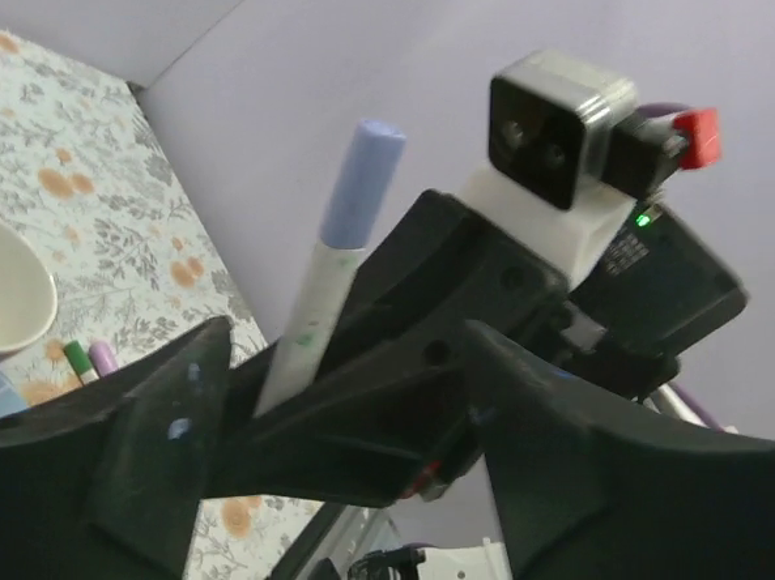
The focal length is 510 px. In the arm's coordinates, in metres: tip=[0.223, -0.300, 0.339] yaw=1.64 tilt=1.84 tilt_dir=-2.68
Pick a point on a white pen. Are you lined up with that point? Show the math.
White pen: at (377, 148)
Where the gripper would land if lowered vertically: (274, 378)
Gap right in the picture ≈ -0.040 m (as if seen from straight overhead; perspective puts the point's pixel right of the landing spot)
Gap up in the picture ≈ -0.014 m (as if seen from straight overhead; perspective puts the point's pixel above the landing spot)
Picture right, in the arm's axes = (cos(yaw), sin(yaw)) = (cos(1.64), sin(1.64)) = (-0.069, 0.998)
Picture up, in the arm's axes = (-sin(yaw), cos(yaw)) = (-0.998, -0.069)
Move = gap right · picture right + gap up · picture up = -0.040 · (-0.069, 0.998) + (-0.014) · (-0.998, -0.069) = (0.017, -0.039) m
Target = tip + move = (0.223, -0.300) + (0.017, -0.039) = (0.240, -0.339) m
Distance to move = √(0.017² + (-0.039)²) = 0.043 m
Lined up (within 0.02 m)? 0.043 ≥ 0.02, so no
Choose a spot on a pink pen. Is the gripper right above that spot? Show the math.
Pink pen: at (101, 354)
Where the gripper would land if lowered vertically: (274, 378)
Gap right in the picture ≈ 0.008 m (as if seen from straight overhead; perspective puts the point's pixel left of the landing spot)
Gap up in the picture ≈ 0.259 m
Picture right, in the arm's axes = (cos(yaw), sin(yaw)) = (cos(1.64), sin(1.64)) = (-0.069, 0.998)
Picture up, in the arm's axes = (-sin(yaw), cos(yaw)) = (-0.998, -0.069)
Move = gap right · picture right + gap up · picture up = 0.008 · (-0.069, 0.998) + 0.259 · (-0.998, -0.069) = (-0.259, -0.010) m
Target = tip + move = (0.223, -0.300) + (-0.259, -0.010) = (-0.036, -0.310) m
Distance to move = √((-0.259)² + (-0.010)²) = 0.259 m
Lined up (within 0.02 m)? 0.259 ≥ 0.02, so no
